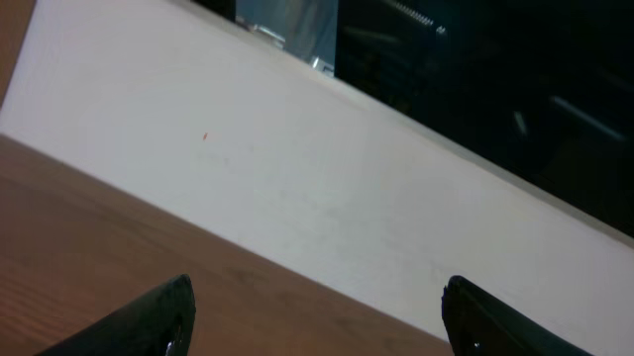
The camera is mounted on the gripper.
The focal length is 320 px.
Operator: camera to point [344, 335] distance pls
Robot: That's 530 millimetres.
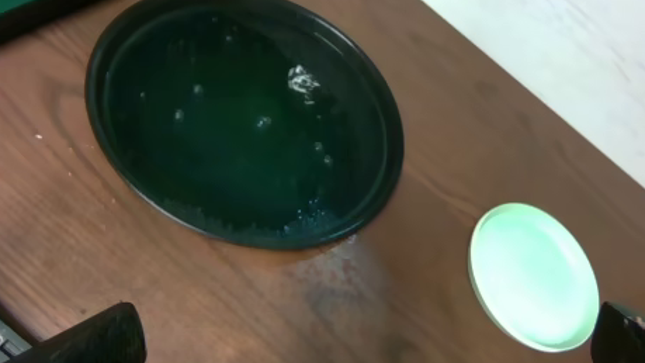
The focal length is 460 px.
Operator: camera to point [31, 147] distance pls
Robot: That's 435 millimetres.
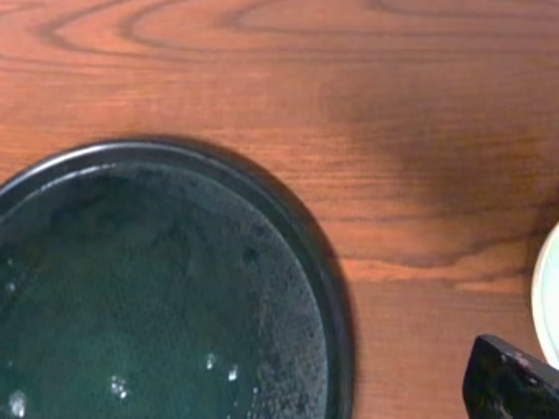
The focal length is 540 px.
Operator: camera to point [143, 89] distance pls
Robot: That's 486 millimetres.
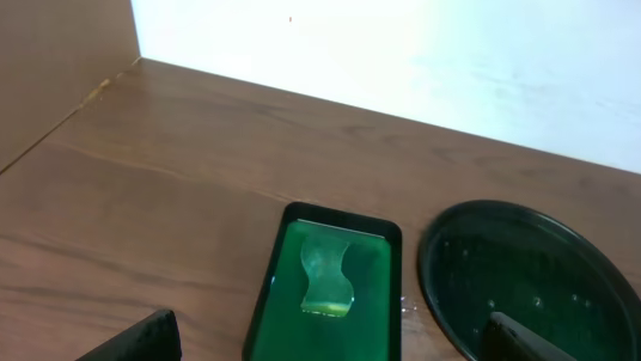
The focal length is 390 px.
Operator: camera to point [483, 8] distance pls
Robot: That's 730 millimetres.
